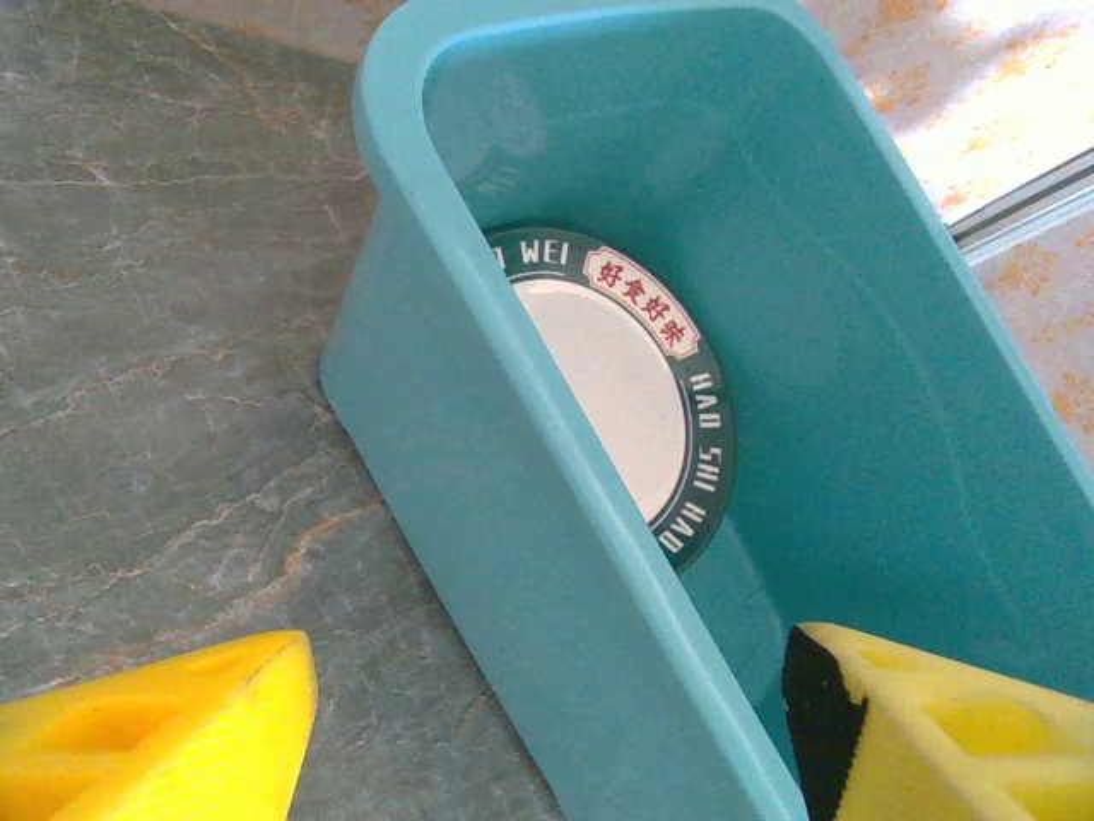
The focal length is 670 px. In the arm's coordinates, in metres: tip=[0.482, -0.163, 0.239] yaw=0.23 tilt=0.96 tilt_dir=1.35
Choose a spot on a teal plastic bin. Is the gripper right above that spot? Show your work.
Teal plastic bin: pixel (910, 505)
Going straight down, the gripper lands at: (267, 672)
Error right in the image ≈ 0.264 m
Error up in the image ≈ 0.074 m
Image right, in the arm's axes = (cos(yaw), sin(yaw)) = (cos(0.23), sin(0.23)) = (0.974, 0.228)
Image up, in the arm's axes = (-sin(yaw), cos(yaw)) = (-0.228, 0.974)
Move = error right * image right + error up * image up = 0.264 * (0.974, 0.228) + 0.074 * (-0.228, 0.974) = (0.240, 0.132) m
New position = tip + move = (0.482, -0.163) + (0.240, 0.132) = (0.722, -0.031) m
Length of the move = sqrt(0.240^2 + 0.132^2) = 0.274 m
Lined up (within 0.02 m)? 0.274 >= 0.02, so no
